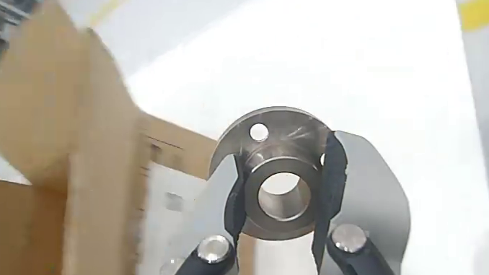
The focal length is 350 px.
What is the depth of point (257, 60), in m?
0.488
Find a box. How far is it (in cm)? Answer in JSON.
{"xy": [11, 267], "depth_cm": 45.4}
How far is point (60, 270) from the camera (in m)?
0.497
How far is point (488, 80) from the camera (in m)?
0.880
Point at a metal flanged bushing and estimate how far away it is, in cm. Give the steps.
Pixel: (273, 140)
Opposite edges: (255, 236), (276, 107)
Size in pixels = √((276 - 255)² + (236 - 107)²) = 131 px
True size ≈ 5.1 cm
Distance = focal length × true size / size in pixels = 350 × 5.1 / 131 = 13.6 cm
